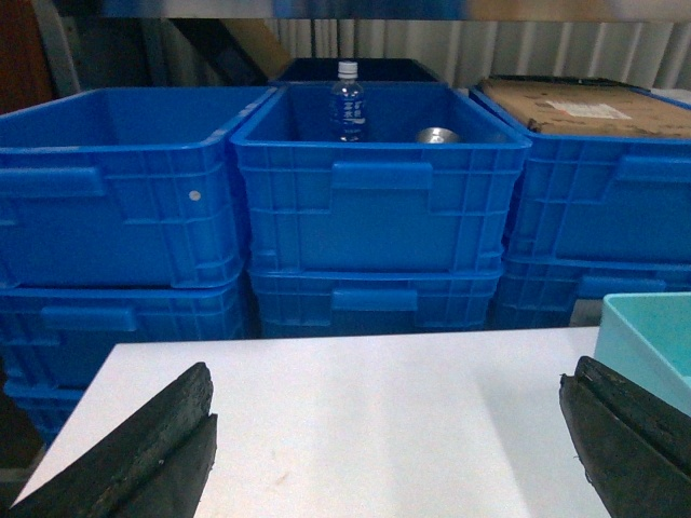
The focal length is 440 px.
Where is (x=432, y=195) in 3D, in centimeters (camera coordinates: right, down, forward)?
(8.3, -8.1, 47.4)

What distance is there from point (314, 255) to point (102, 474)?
45.2cm

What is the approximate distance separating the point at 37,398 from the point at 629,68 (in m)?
2.326

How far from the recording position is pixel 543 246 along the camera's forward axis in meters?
0.553

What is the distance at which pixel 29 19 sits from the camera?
0.707 metres

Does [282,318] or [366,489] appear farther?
[282,318]

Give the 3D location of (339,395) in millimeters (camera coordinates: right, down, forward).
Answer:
(-16, 124, 432)

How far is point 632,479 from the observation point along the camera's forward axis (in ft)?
0.271

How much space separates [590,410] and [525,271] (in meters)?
0.505

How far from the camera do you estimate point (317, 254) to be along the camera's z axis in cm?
51.5

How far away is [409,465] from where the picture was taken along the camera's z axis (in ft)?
1.197

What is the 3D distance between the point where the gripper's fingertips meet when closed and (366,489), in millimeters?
289

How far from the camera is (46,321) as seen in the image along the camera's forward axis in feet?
1.612

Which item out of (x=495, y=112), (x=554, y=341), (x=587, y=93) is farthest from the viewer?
(x=587, y=93)

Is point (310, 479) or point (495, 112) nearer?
point (310, 479)

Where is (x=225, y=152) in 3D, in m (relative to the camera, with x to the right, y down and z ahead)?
(-0.135, -0.122, 0.451)

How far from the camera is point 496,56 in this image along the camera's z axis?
6.102 ft

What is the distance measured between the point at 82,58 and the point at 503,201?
2.566 feet

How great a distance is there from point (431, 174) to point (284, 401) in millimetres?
271

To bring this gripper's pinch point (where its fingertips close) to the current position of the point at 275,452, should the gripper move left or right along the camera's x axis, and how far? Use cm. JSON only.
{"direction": "left", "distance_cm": 7.7}

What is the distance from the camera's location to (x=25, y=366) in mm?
544

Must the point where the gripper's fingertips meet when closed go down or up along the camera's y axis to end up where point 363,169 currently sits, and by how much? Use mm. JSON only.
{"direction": "up", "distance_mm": 124}

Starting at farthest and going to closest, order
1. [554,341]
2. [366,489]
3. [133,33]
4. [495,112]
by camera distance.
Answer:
1. [133,33]
2. [495,112]
3. [554,341]
4. [366,489]

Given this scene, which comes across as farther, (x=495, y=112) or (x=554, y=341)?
(x=495, y=112)

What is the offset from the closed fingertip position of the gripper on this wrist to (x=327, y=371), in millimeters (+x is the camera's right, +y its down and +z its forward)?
(-38, 84, 359)

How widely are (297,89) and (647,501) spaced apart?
2.679 feet

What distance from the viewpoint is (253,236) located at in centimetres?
51.0
